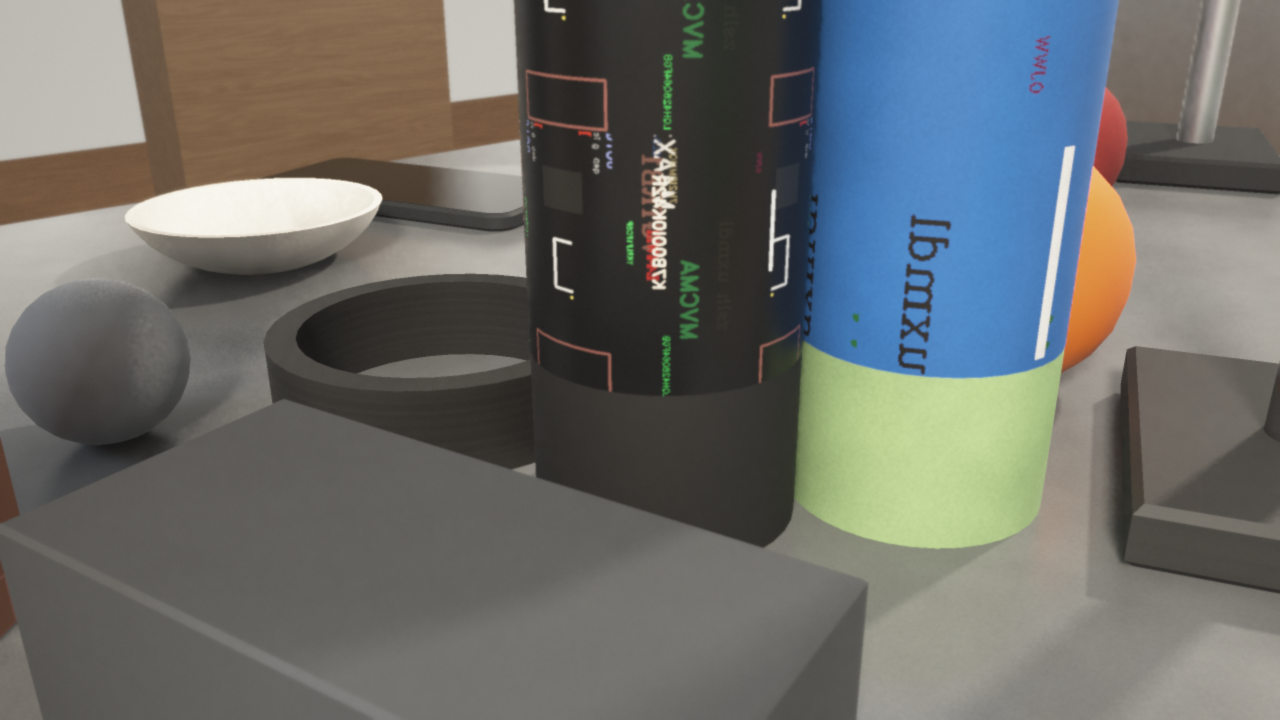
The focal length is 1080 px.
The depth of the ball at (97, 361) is 25.9 cm.
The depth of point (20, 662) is 19.9 cm.
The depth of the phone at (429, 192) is 51.1 cm.
